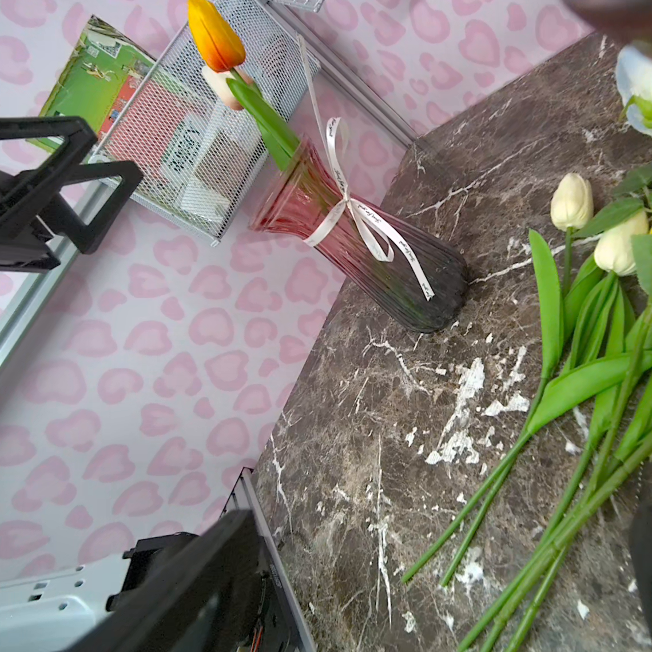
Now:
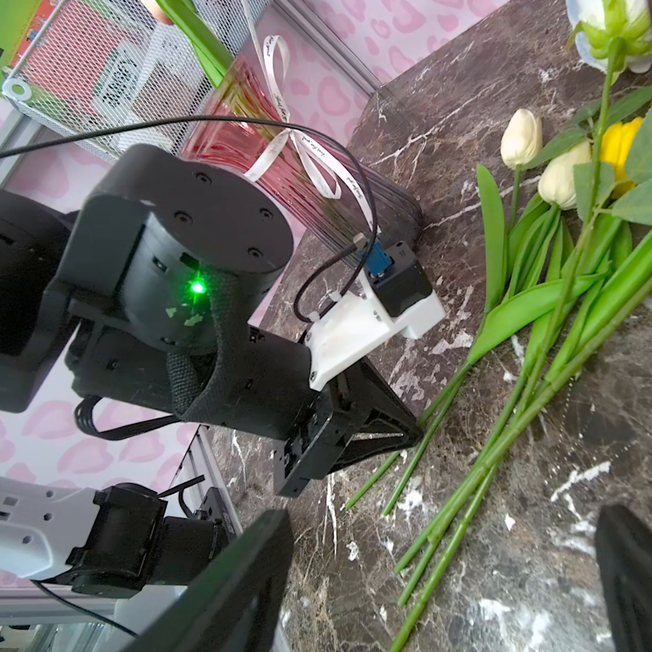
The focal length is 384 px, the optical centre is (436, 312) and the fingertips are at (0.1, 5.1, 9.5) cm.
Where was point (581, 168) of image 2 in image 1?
[640, 239]
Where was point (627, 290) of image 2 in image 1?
out of view
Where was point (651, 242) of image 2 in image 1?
out of view
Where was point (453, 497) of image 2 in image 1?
[520, 576]
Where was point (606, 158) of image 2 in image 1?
out of view
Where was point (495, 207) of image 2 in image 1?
[549, 270]
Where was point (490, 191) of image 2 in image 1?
[543, 253]
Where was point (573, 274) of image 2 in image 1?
[641, 348]
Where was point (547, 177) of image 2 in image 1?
[603, 246]
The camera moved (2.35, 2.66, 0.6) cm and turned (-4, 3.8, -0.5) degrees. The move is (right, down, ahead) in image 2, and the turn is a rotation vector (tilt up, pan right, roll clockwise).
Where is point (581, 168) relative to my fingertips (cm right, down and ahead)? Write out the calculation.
Match in image 1: (640, 239)
Lens distortion: small, but non-square pixels can throw off triangulation
Depth ≈ 25.1 cm
Right of the camera ≈ 9.5 cm
Down from the camera ≈ -8.8 cm
From the fingertips = (right, down, depth) − fingertips = (9.5, -8.8, 25.1) − (0.1, 5.1, 9.5) = (9.4, -13.9, 15.6) cm
Between the fingers? no
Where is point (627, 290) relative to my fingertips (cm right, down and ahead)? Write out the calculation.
Match in image 1: out of view, so can't triangulate
Depth ≈ 21.6 cm
Right of the camera = (x − centre x) × depth / focal length = (627 − 436) × 21.6 / 384 = 10.7 cm
Down from the camera = (y − centre y) × depth / focal length = (290 − 312) × 21.6 / 384 = -1.2 cm
From the fingertips = (right, down, depth) − fingertips = (10.7, -1.2, 21.6) − (0.1, 5.1, 9.5) = (10.6, -6.3, 12.1) cm
Between the fingers? no
